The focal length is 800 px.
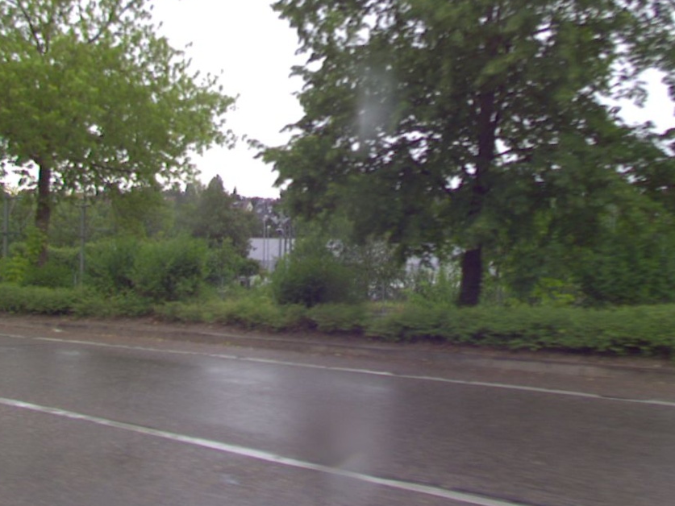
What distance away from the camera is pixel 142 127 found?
18460 mm

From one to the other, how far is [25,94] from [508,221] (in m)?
10.2

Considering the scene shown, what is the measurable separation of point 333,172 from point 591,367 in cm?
432

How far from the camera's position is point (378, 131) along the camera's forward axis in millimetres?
12831

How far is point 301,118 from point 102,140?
738 centimetres

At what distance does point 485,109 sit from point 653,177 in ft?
8.74

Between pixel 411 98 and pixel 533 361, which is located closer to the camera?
pixel 533 361

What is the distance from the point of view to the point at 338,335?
440 inches

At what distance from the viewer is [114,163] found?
1966cm

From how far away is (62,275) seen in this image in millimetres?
17338

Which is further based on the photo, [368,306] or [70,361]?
[368,306]

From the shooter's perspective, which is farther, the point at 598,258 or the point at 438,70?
the point at 438,70

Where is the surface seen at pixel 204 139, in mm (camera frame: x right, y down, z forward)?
(-3120, -2574, 18628)

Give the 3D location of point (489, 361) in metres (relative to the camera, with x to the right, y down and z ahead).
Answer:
(1.73, 1.20, 9.26)

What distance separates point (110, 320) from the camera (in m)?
14.2

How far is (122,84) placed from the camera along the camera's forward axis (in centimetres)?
1811

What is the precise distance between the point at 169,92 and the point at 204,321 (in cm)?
977

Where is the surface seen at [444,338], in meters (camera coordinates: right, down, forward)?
(1.35, 1.05, 10.34)

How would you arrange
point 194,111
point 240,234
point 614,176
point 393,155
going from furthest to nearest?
1. point 240,234
2. point 194,111
3. point 393,155
4. point 614,176

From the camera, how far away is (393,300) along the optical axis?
11385mm

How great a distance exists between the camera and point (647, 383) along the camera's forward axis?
8.65 metres

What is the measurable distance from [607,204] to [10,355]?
8539 millimetres

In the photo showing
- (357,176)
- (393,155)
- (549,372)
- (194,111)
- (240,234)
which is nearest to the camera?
(549,372)
